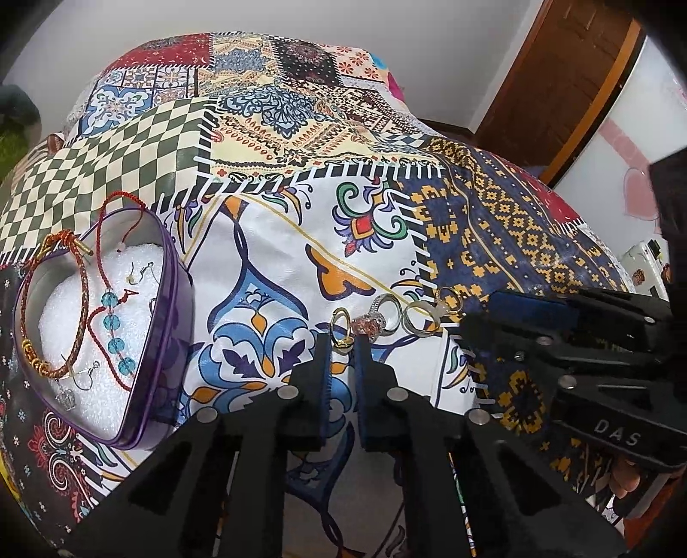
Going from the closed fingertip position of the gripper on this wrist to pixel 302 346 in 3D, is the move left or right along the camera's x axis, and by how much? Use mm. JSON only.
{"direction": "left", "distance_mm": 19}

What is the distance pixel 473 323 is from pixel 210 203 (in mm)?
146

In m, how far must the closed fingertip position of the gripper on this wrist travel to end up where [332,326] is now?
0.01

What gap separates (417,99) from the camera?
1.48m

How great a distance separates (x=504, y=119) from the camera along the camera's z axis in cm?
140.9

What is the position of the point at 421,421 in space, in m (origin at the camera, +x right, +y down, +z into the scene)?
(0.022, 0.041, 0.065)

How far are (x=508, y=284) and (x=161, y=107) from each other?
285 millimetres

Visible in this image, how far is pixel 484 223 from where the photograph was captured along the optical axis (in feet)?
0.60

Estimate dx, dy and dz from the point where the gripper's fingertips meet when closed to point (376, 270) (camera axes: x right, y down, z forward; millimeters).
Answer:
(17, -38, 12)

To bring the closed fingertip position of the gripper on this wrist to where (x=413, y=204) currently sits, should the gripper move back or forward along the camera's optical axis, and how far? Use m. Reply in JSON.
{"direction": "forward", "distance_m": 0.031}

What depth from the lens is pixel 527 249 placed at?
160 mm

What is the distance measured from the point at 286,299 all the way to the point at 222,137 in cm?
11.1

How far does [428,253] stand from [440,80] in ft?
6.18

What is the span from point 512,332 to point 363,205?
10.6 centimetres

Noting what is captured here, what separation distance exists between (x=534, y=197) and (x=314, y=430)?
0.23 metres

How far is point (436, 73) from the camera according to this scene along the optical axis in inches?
50.99

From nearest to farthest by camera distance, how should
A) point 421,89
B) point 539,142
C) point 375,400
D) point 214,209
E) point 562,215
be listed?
point 375,400
point 214,209
point 562,215
point 539,142
point 421,89

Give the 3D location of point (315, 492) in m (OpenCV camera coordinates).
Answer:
(-0.011, 0.081, 0.074)

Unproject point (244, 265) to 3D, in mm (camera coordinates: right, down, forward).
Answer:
(-48, -5, 121)

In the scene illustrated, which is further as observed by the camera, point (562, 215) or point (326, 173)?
point (562, 215)

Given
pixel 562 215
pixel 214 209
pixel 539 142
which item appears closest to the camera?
pixel 214 209

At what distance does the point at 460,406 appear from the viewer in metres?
0.11

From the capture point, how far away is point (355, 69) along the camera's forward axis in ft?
1.61

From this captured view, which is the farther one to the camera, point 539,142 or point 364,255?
point 539,142

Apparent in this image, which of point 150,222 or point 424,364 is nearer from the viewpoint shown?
point 150,222

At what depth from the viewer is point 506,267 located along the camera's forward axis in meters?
0.16

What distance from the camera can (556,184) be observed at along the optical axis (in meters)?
0.85
